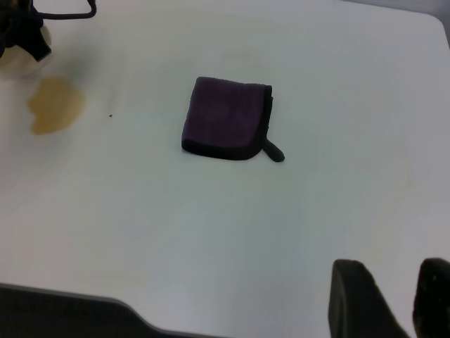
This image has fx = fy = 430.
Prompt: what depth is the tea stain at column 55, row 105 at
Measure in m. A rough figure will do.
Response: Approximately 0.59 metres.

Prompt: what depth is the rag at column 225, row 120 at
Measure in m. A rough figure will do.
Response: Approximately 0.58 metres.

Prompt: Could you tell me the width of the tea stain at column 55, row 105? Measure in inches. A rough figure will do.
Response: Approximately 3 inches.

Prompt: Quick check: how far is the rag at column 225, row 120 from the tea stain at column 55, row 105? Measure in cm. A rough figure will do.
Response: Approximately 23 centimetres.

